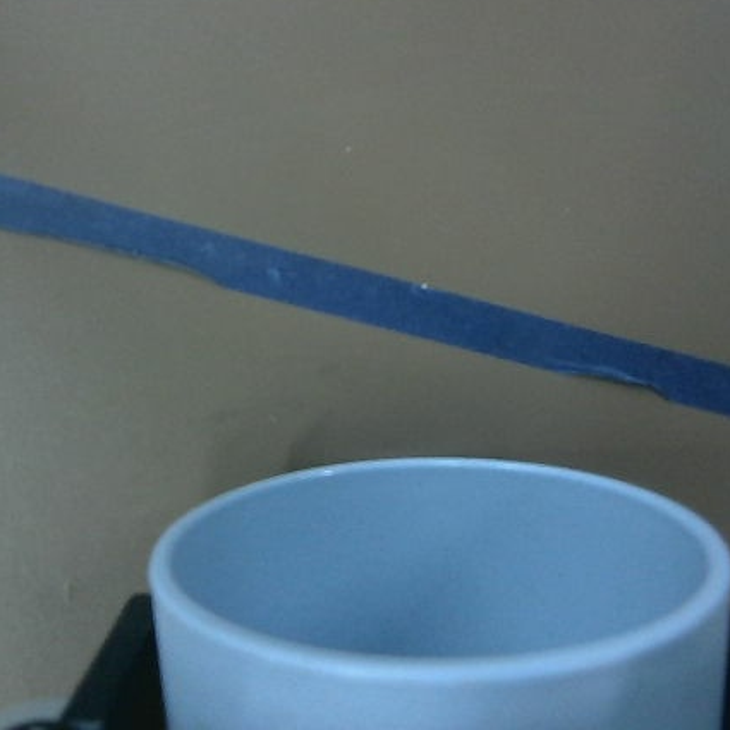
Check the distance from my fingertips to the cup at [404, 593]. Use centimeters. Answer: 1.5
